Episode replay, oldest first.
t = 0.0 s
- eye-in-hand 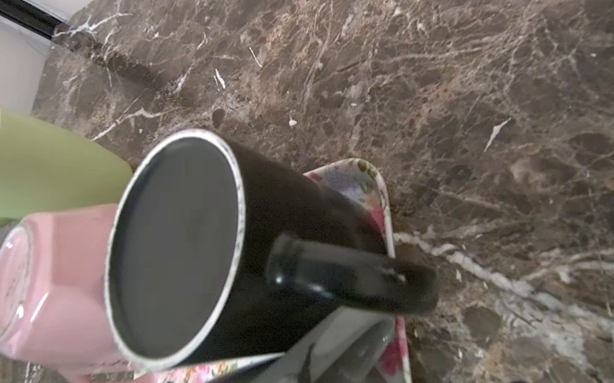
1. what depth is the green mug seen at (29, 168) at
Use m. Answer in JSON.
{"answer_m": 0.300}
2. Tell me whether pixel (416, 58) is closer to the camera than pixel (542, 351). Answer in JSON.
{"answer": false}
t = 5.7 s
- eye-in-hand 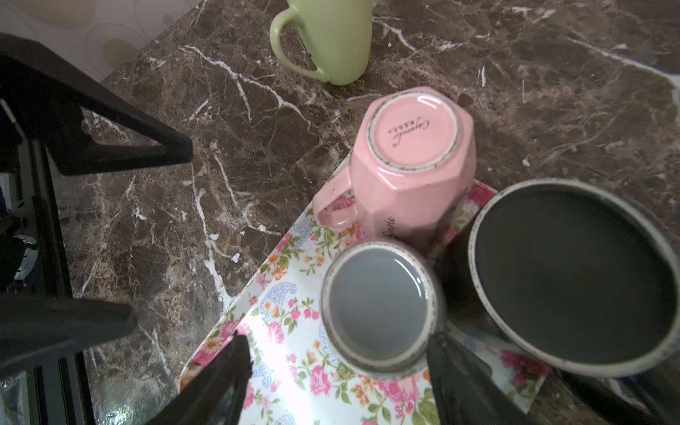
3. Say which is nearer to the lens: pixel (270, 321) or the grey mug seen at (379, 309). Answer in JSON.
{"answer": "grey mug seen at (379, 309)"}
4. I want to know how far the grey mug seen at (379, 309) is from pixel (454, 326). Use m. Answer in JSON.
{"answer_m": 0.112}
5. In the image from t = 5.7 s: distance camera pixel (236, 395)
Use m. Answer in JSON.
{"answer_m": 0.083}
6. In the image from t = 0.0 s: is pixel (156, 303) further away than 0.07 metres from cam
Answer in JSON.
{"answer": true}
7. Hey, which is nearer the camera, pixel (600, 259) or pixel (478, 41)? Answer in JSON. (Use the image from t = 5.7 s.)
{"answer": "pixel (600, 259)"}
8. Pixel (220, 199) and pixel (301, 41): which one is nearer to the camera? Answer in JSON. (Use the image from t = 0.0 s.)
{"answer": "pixel (220, 199)"}
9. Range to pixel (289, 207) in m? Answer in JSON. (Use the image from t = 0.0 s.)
{"answer_m": 0.124}
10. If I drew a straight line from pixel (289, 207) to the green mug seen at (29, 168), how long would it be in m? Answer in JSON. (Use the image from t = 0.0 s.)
{"answer_m": 0.269}
